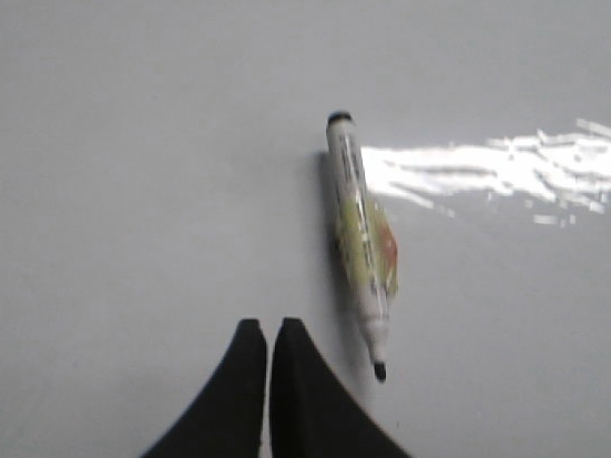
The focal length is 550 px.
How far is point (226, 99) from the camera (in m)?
0.318
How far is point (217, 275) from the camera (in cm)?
27.7
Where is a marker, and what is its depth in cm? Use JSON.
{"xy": [366, 242], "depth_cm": 25.7}
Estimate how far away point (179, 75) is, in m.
0.325
